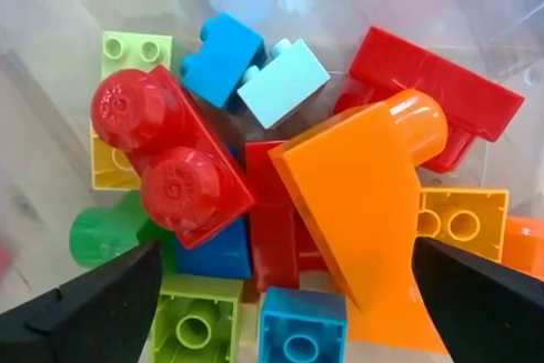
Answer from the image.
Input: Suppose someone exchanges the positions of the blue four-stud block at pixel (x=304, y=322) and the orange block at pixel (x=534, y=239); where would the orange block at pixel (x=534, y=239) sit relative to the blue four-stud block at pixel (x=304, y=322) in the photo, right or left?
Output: Left
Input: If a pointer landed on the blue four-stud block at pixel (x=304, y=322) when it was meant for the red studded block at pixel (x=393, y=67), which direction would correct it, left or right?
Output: Right
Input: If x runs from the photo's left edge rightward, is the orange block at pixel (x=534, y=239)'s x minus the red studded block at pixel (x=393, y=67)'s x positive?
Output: Yes
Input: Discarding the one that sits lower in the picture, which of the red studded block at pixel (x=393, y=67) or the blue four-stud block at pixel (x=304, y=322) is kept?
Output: The red studded block
